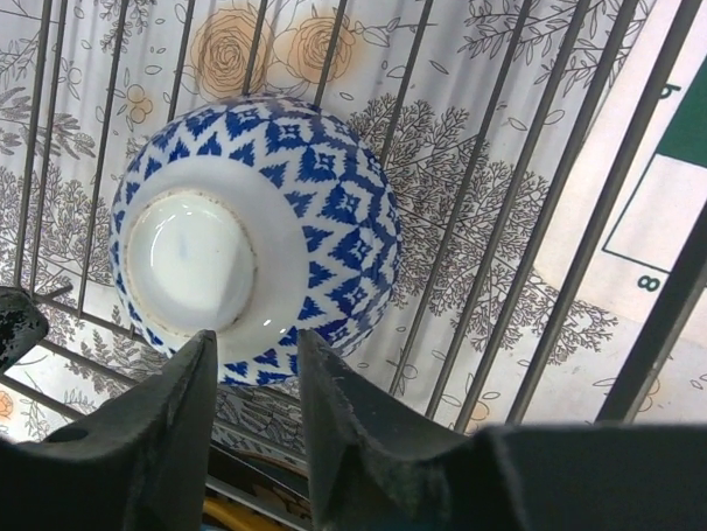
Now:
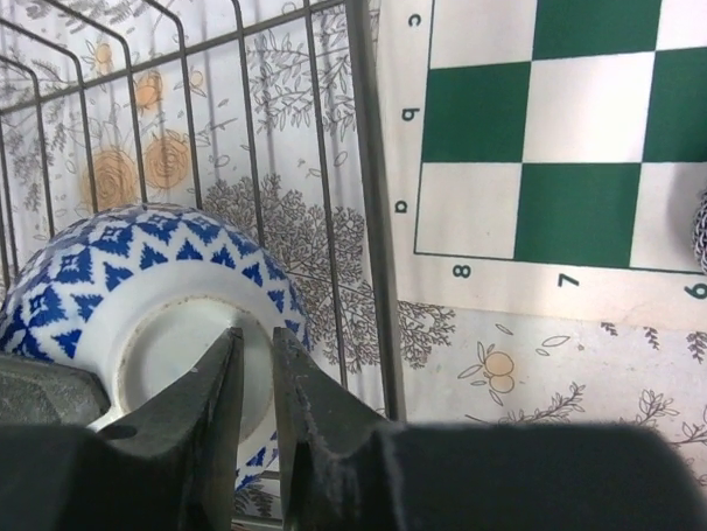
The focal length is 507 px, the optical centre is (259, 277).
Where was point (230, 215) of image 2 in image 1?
[386, 140]
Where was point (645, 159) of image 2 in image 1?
out of view
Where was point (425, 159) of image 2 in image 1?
[661, 149]
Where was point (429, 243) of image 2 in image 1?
[624, 244]
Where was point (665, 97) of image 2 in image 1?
out of view
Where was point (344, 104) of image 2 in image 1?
[585, 52]
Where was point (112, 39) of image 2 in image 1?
out of view
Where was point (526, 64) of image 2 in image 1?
out of view
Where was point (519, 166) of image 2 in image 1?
out of view
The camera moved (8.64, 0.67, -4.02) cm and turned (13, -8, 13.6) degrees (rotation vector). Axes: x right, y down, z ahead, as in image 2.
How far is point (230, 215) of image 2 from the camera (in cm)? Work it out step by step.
Match in image 1: (386, 140)
Lens distortion: small
Without the rotation = (386, 140) rotated by (-13, 8, -13.6) degrees = (434, 220)
Disparity in x = 434 − 230 = 204 px
Pixels from centre = 434 − 259 = 175 px
Depth = (focal length × move right − pixels from centre × move ahead) / disparity = (507 × 8.64 − 175 × (-4.02)) / 204 = (4380.48 − (-703.5)) / 204 = 5083.98 / 204 = 24.9 cm
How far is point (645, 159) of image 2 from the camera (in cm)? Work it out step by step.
Match in image 1: out of view, so can't triangulate
Estimated depth ≈ 17.2 cm
